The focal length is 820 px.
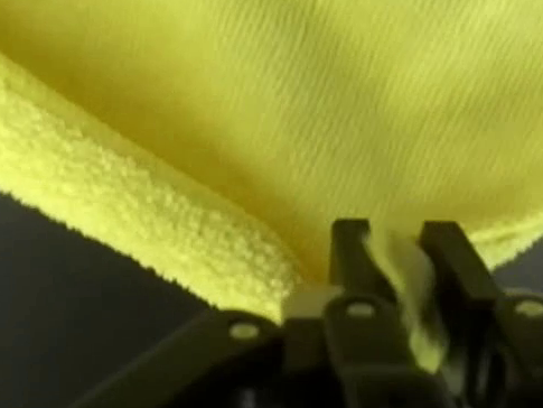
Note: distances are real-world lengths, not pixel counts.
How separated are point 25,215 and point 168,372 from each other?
14.2 centimetres

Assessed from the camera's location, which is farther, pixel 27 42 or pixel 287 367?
pixel 27 42

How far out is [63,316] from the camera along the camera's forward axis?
0.258 m

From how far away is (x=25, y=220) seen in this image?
0.239 metres

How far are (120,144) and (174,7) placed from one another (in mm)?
34

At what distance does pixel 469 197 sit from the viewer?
0.188 m

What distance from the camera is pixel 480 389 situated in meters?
0.135

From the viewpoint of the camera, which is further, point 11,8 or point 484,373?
point 11,8

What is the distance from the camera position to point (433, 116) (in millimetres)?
187

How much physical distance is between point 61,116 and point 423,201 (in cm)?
8.3

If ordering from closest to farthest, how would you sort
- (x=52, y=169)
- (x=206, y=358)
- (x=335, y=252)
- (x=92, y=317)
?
(x=206, y=358) → (x=335, y=252) → (x=52, y=169) → (x=92, y=317)

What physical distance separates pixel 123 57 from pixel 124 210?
0.036m

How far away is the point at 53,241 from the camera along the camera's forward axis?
0.243 metres

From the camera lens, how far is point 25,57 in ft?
0.615

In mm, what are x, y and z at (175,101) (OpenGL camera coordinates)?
(-22, 24, -188)

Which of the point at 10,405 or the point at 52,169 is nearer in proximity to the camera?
the point at 52,169

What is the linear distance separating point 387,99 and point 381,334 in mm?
79

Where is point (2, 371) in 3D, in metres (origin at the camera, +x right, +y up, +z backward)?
(-0.089, -0.055, -0.274)

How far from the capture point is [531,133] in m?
0.186

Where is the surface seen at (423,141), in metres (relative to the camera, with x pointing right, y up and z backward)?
(0.035, 0.014, -0.188)

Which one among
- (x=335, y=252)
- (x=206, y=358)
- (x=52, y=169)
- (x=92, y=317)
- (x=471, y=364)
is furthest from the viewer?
(x=92, y=317)

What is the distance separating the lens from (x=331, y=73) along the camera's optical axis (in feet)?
0.608
